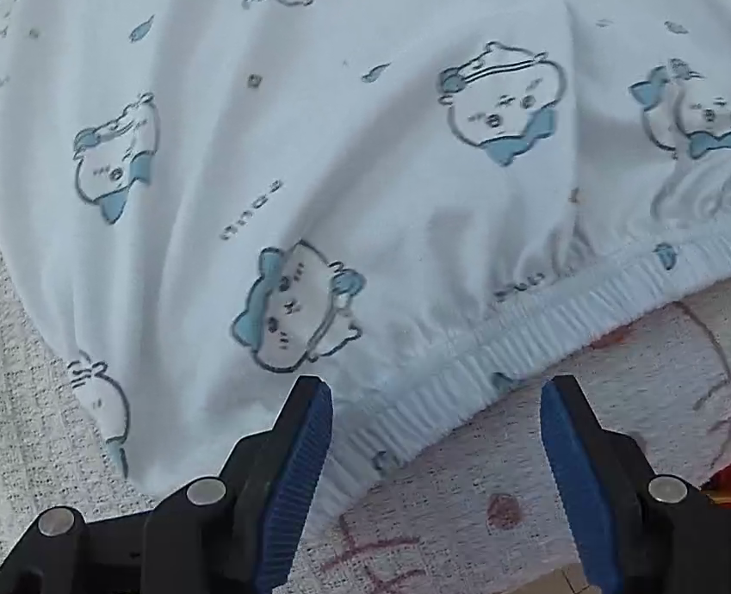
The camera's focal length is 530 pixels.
Find the real distance, not the image one, between point x=1, y=392 and point x=490, y=181. Report lengths in inches. Reply in plain English.
Close to 8.0 inches.

At what distance from the camera does point x=145, y=40 appear in inches? Reply in plain English.
I'd estimate 7.2 inches.

Length of the straight line joining point x=176, y=420 and point x=505, y=458 in inches? Reply in plain English.
Roughly 4.3 inches.

i need the depth for point x=176, y=420
Report lengths in inches. Reply in plain English.
The camera is 6.5 inches from point x=176, y=420.

Please tell me the depth of point x=490, y=181 as seen from the camera. Report lengths in inches. Reply in plain English.
Approximately 6.5 inches.

Depth to point x=26, y=411, please. Report lengths in inches. Reply in plain English.
I'd estimate 6.8 inches.

Tell me the distance from the viewpoint to point x=656, y=110. Report lengths in inches. Reply in plain English.
Around 6.9 inches.

What is the true 3D distance from point x=656, y=110 to point x=26, y=411 in inches? Reply in plain English.
Roughly 10.8 inches.

